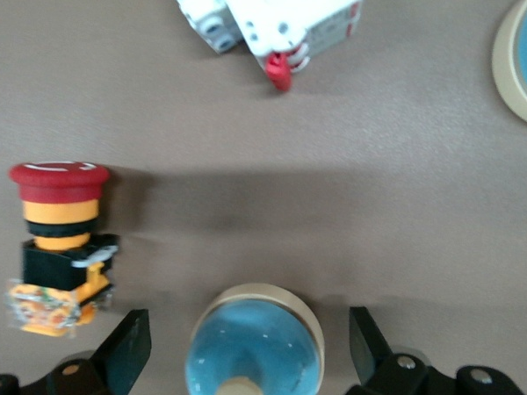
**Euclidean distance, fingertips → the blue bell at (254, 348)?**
29 millimeters

